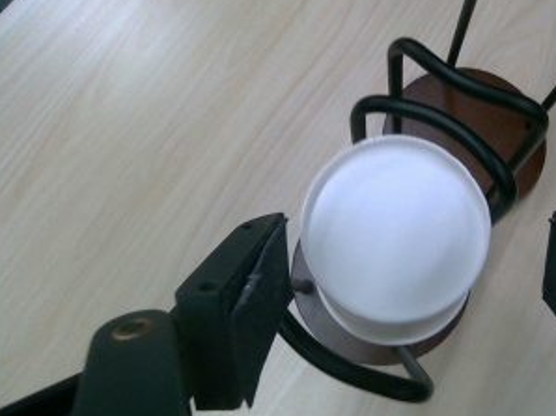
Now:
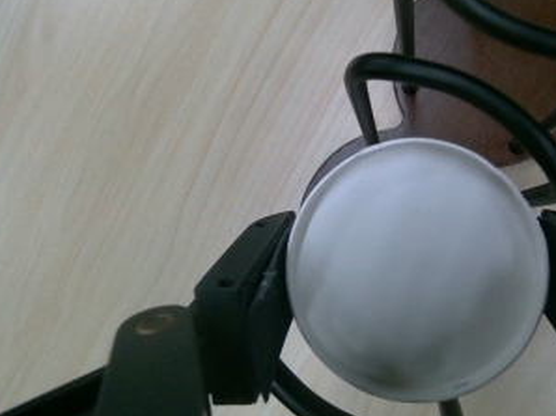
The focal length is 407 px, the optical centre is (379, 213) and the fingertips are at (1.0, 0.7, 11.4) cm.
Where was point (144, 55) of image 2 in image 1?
[176, 117]
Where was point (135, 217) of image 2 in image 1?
[144, 249]
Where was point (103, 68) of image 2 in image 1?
[140, 125]
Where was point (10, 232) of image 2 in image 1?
[22, 258]
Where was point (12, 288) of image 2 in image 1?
[10, 311]
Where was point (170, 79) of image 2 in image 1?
[196, 137]
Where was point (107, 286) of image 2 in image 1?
[105, 312]
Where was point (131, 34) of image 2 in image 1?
[168, 101]
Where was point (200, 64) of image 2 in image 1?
[223, 126]
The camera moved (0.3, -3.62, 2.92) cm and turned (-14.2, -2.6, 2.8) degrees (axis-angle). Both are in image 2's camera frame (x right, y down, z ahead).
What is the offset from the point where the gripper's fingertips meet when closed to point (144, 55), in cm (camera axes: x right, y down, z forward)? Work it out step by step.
Same point in image 1: (176, 117)
Lens distortion: small
Corrected for the turn = (176, 117) rotated by (14.2, 2.6, -2.8) degrees = (174, 16)
Shift in y = 16 − 55 = -39 px
Pixels from centre = 16 − 213 = -197 px
Depth = (focal length × move down − pixels from centre × move ahead) / shift = (407 × (-3.62) − (-197) × 2.92) / (-39) = (-1473.34 − (-575.24)) / (-39) = -898.1 / (-39) = 23.0 cm
Right of the camera ≈ -13.5 cm
Down from the camera ≈ -9.0 cm
Offset = (right, down, depth) − fingertips = (-13.5, -9.0, 23.0) − (1.0, 0.7, 11.4) = (-14.5, -9.7, 11.6) cm
Between the fingers? no
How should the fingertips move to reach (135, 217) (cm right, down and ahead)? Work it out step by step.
Same point in image 1: (144, 249)
Lens distortion: small
Corrected for the turn = (144, 249) rotated by (14.2, 2.6, -2.8) degrees = (166, 159)
Shift in y = 159 − 217 = -58 px
Pixels from centre = 159 − 213 = -54 px
Depth = (focal length × move down − pixels from centre × move ahead) / shift = (407 × (-3.62) − (-54) × 2.92) / (-58) = (-1473.34 − (-157.68)) / (-58) = -1315.66 / (-58) = 22.7 cm
Right of the camera ≈ -13.8 cm
Down from the camera ≈ 0.2 cm
Offset = (right, down, depth) − fingertips = (-13.8, 0.2, 22.7) − (1.0, 0.7, 11.4) = (-14.8, -0.5, 11.3) cm
Between the fingers? no
